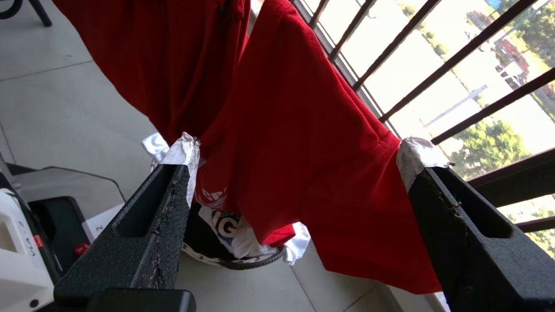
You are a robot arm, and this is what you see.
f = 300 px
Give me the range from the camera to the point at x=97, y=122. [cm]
approximately 103.1 centimetres
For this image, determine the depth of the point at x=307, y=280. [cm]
approximately 103.5 centimetres
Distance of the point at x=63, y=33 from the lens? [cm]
approximately 112.3 centimetres
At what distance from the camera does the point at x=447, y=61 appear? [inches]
approximately 27.2 inches
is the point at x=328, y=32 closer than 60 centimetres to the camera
no
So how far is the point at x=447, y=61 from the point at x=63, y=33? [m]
approximately 1.291 metres
